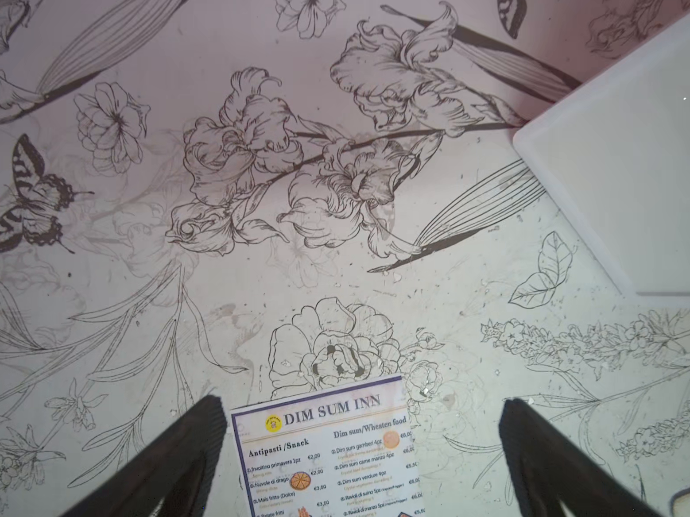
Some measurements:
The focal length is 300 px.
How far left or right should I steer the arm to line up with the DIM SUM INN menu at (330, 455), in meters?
0.027m left
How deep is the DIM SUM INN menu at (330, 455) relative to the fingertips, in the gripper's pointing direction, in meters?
0.081m
